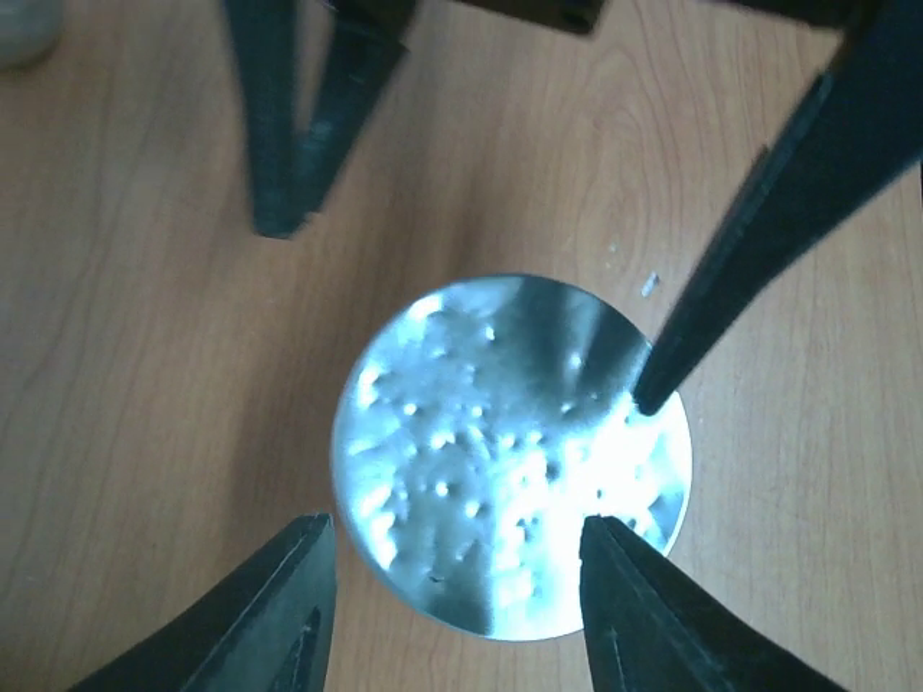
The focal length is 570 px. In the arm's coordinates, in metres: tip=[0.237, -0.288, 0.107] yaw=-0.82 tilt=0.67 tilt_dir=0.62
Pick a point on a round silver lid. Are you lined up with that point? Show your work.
Round silver lid: pixel (488, 431)
Spot straight below the gripper: (448, 536)
Error right in the picture ≈ 0.008 m
Error up in the picture ≈ 0.022 m
Picture right, in the arm's axes = (cos(yaw), sin(yaw)) = (cos(-0.82), sin(-0.82)) = (0.682, -0.731)
Picture up, in the arm's axes = (-sin(yaw), cos(yaw)) = (0.731, 0.682)
Move = error right × picture right + error up × picture up = 0.008 × (0.682, -0.731) + 0.022 × (0.731, 0.682) = (0.022, 0.009) m
Goal = tip + move = (0.237, -0.288) + (0.022, 0.009) = (0.259, -0.279) m
Distance to move = √(0.022² + 0.009²) = 0.024 m
Lined up (within 0.02 m)? 0.024 ≥ 0.02, so no
